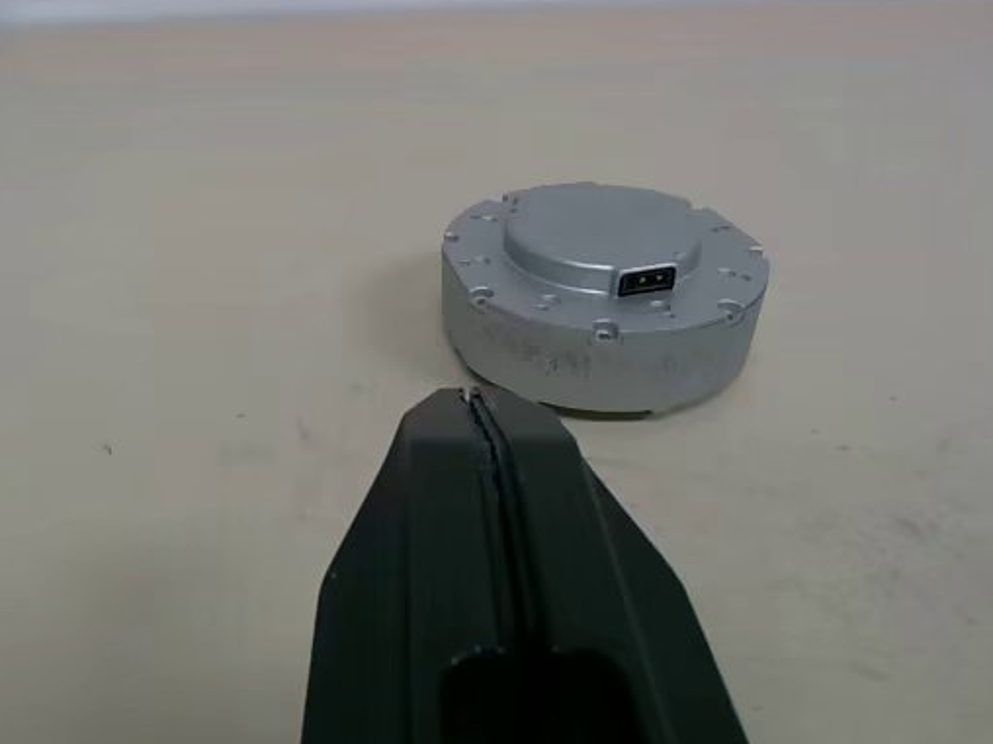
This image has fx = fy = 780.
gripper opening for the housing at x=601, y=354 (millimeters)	82
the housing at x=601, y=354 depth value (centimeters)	18.5
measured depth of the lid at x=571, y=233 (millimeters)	207
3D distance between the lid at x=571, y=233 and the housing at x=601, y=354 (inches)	1.5
